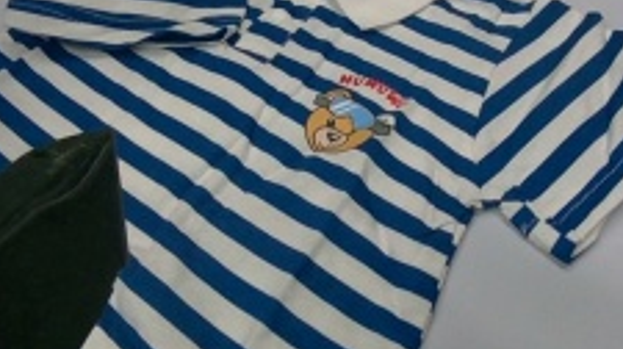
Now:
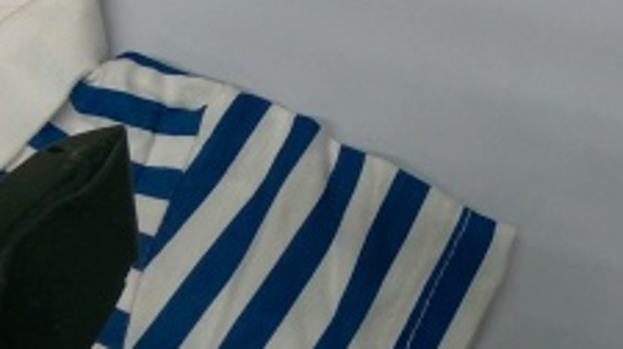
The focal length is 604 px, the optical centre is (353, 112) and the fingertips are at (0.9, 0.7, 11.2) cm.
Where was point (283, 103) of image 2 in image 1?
[578, 8]
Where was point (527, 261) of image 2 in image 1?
out of view
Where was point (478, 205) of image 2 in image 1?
out of view
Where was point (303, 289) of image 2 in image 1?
[590, 86]
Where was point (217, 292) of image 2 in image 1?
[539, 81]
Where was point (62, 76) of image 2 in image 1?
out of view
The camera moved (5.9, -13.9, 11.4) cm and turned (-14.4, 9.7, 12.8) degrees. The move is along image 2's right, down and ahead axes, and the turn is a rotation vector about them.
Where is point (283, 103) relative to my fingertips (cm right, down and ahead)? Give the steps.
Match in image 1: (578, 8)
Lens distortion: small
Corrected for the turn = (578, 8) rotated by (14.4, -9.7, -12.8) degrees = (435, -189)
Disparity in y = -189 - 103 = -292 px
Pixels from centre = -189 - 112 = -301 px
Depth = (focal length × move down - pixels from centre × move ahead) / disparity = (604 × (-13.9) - (-301) × 11.4) / (-292) = (-8395.6 - (-3431.4)) / (-292) = -4964.2 / (-292) = 17.0 cm
Right of the camera = (x - centre x) × depth / focal length = (283 - 353) × 17.0 / 604 = -2.0 cm
Down from the camera = (y - centre y) × depth / focal length = (103 - 112) × 17.0 / 604 = -0.3 cm
From the fingertips = (right, down, depth) - fingertips = (-2.0, -0.3, 17.0) - (0.9, 0.7, 11.2) = (-2.9, -1.0, 5.8) cm
Would the fingertips close on that exact spot? no
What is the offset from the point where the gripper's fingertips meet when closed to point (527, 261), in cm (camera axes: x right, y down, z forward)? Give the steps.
Match in image 1: out of view, so can't triangulate
Depth ≈ 15.1 cm
Right of the camera = (x - centre x) × depth / focal length = (527 - 353) × 15.1 / 604 = 4.4 cm
Down from the camera = (y - centre y) × depth / focal length = (261 - 112) × 15.1 / 604 = 3.7 cm
From the fingertips = (right, down, depth) - fingertips = (4.4, 3.7, 15.1) - (0.9, 0.7, 11.2) = (3.5, 3.0, 3.9) cm
Would the fingertips close on that exact spot? no
